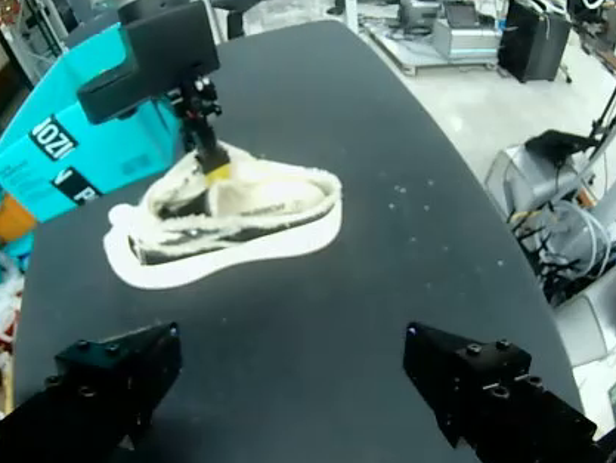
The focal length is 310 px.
How far away from the viewer does the spot at pixel (358, 382) sit, in centimeters? Format: JSON

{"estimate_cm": 24.7}

Compute the norm of the vector from the spot at pixel (541, 96) to the spot at pixel (53, 215). In centimeters, please. Format: JSON

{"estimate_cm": 247.5}

With the spot at pixel (222, 392) as zero, what's the depth of the spot at pixel (541, 96), in centimeters? Format: JSON

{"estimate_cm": 127.7}

What's the distance from my viewpoint to the spot at pixel (53, 215), in centimeters? Format: JSON

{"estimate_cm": 39.8}

What's the range from the camera to the spot at pixel (197, 48), in centimeters? Format: JSON

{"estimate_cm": 19.2}

Where along the depth axis is the spot at pixel (64, 247), counting from the camera, in centimeters? Format: JSON

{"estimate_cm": 36.5}

Depth reading at the spot at pixel (104, 215), in centimeters? Format: JSON

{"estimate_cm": 38.7}

How far is it from the spot at pixel (358, 382) over to the spot at pixel (197, 48), in centimeters? Format: JSON

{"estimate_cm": 29.9}

